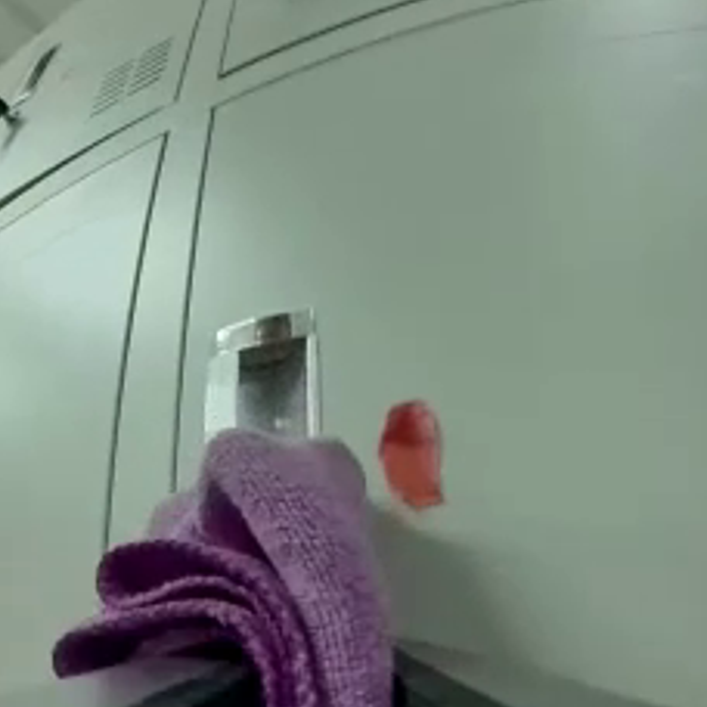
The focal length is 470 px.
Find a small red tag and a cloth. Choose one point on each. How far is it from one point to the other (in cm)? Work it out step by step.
Small red tag: at (410, 451), depth: about 13.2 cm
Cloth: at (271, 559), depth: about 9.2 cm
Difference in the image plane: about 3.9 cm
Depth difference = 13.2 - 9.2 = 4.0 cm
Straight-line distance = sqrt(difference in the image plane^2 + depth difference^2) = sqrt(3.9^2 + 4.0^2) = 5.6 cm
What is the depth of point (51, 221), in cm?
26.0
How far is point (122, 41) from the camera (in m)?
0.332
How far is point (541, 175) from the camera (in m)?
0.143
